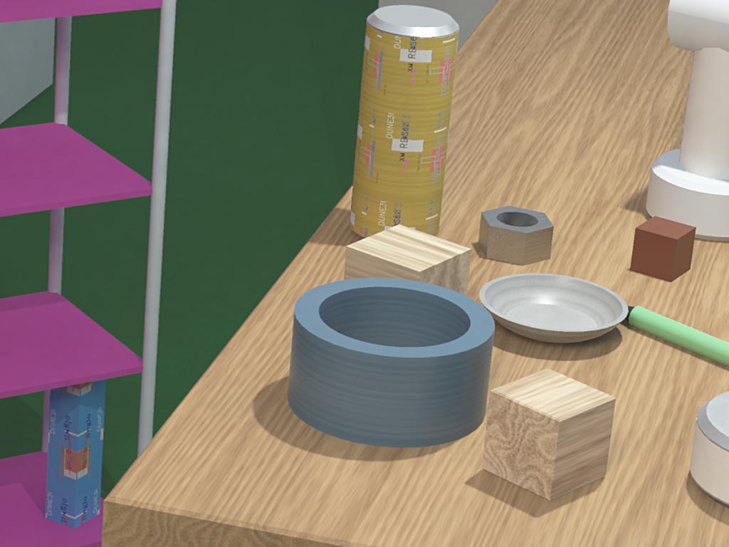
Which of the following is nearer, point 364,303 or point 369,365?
point 369,365

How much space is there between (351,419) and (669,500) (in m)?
0.158

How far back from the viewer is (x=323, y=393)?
121.8 cm

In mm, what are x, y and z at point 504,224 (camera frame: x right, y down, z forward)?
(81, -28, 1455)

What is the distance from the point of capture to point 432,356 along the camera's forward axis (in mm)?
1201

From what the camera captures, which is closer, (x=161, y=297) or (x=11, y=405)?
(x=11, y=405)

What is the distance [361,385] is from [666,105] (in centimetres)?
62.2

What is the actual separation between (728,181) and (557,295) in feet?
0.580

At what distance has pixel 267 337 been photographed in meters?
1.326

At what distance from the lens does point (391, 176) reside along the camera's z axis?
56.78 inches

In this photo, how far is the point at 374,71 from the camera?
1.428 meters

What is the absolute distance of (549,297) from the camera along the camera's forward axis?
1394mm

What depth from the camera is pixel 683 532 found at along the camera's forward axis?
1157 millimetres

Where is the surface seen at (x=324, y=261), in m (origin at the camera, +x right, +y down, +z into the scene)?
(-0.023, -0.007, 1.434)

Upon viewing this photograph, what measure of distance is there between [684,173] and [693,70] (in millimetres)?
63

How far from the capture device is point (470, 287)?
1415 millimetres

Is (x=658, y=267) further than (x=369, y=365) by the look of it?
Yes
